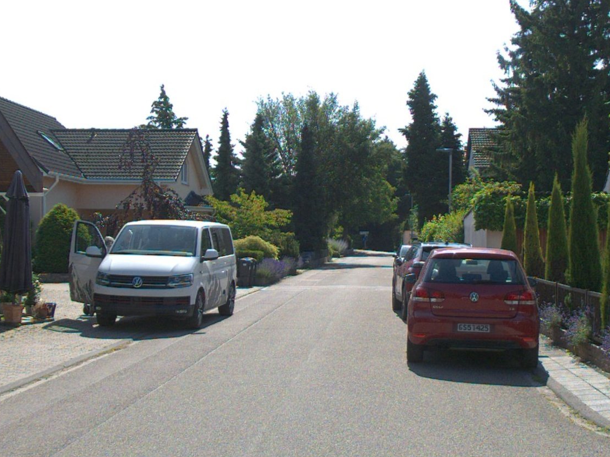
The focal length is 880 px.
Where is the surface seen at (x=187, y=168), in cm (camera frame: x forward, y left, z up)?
(4384, 581, 280)

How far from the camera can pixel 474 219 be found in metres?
26.8

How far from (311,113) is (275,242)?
20.2m

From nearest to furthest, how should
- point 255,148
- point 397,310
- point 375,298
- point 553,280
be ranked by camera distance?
point 553,280, point 397,310, point 375,298, point 255,148

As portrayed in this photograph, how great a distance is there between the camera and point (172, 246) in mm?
19151

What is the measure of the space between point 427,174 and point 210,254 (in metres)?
45.2

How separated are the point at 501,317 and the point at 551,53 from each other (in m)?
40.2

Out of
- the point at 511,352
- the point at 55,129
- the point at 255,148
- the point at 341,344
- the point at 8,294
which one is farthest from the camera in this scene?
the point at 255,148

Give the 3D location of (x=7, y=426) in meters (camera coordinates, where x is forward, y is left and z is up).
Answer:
(7.86, 2.64, -1.68)

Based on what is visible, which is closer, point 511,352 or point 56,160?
point 511,352

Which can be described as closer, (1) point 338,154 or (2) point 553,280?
(2) point 553,280

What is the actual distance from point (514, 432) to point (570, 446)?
624 millimetres

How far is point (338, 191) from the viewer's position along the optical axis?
2388 inches

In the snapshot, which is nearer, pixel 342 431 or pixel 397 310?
pixel 342 431

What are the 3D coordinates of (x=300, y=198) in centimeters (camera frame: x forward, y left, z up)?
(5785, 30, 184)

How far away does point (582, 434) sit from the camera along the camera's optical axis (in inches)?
298

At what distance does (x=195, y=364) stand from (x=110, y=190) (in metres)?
28.7

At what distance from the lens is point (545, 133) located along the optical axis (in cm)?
4737

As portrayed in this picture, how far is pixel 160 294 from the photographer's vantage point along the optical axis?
15409 mm

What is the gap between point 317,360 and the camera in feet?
38.5

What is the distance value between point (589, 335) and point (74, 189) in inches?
1207

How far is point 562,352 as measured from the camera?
41.7 ft

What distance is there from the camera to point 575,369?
11.2 meters
